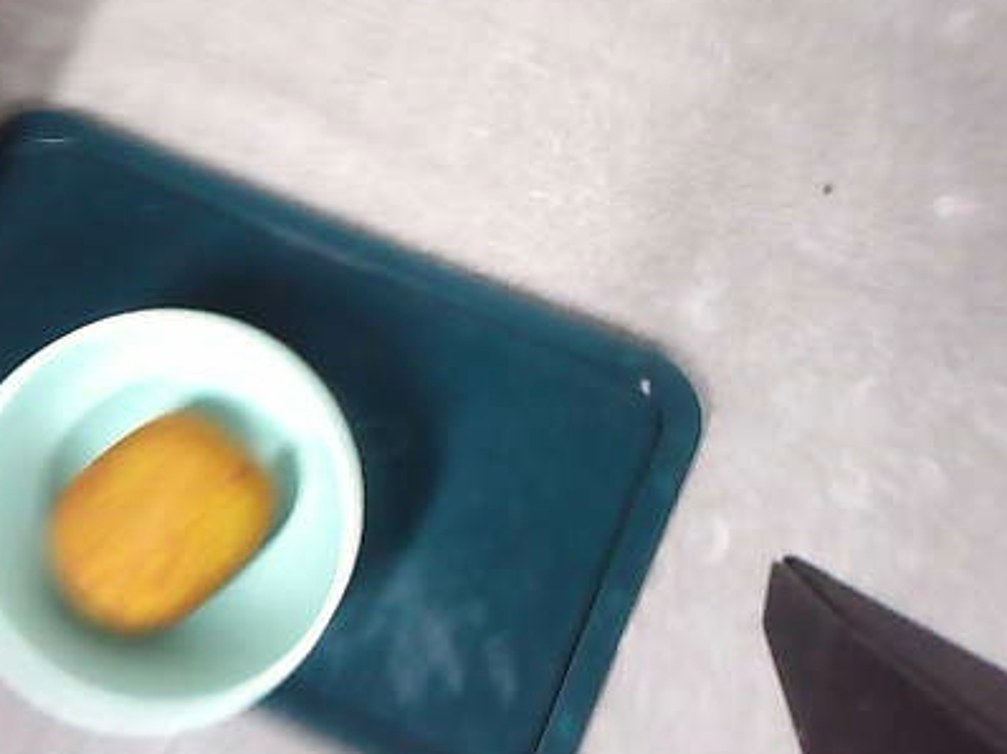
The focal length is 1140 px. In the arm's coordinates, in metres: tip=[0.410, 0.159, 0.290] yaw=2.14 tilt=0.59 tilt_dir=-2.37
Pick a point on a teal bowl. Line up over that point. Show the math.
Teal bowl: pixel (1, 507)
Where the gripper would land: (447, 572)
Gap right in the picture ~ -0.133 m
Gap up in the picture ~ 0.019 m
Picture right, in the arm's axes = (cos(yaw), sin(yaw)) = (cos(2.14), sin(2.14)) = (-0.539, 0.842)
Picture up, in the arm's axes = (-sin(yaw), cos(yaw)) = (-0.842, -0.539)
Move = gap right * picture right + gap up * picture up = -0.133 * (-0.539, 0.842) + 0.019 * (-0.842, -0.539) = (0.056, -0.122) m
Target = tip + move = (0.410, 0.159) + (0.056, -0.122) = (0.466, 0.037) m
Distance to move = sqrt(0.056**2 + (-0.122)**2) = 0.134 m
Lined up before the move (within 0.02 m)? 0.134 >= 0.02, so no
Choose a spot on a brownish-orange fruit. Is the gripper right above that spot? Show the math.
Brownish-orange fruit: pixel (163, 519)
Where the gripper would land: (447, 572)
Gap right in the picture ~ -0.084 m
Gap up in the picture ~ 0.015 m
Picture right, in the arm's axes = (cos(yaw), sin(yaw)) = (cos(2.14), sin(2.14)) = (-0.539, 0.842)
Picture up, in the arm's axes = (-sin(yaw), cos(yaw)) = (-0.842, -0.539)
Move = gap right * picture right + gap up * picture up = -0.084 * (-0.539, 0.842) + 0.015 * (-0.842, -0.539) = (0.033, -0.079) m
Target = tip + move = (0.410, 0.159) + (0.033, -0.079) = (0.443, 0.080) m
Distance to move = sqrt(0.033**2 + (-0.079)**2) = 0.086 m
Lined up (within 0.02 m)? 0.086 >= 0.02, so no
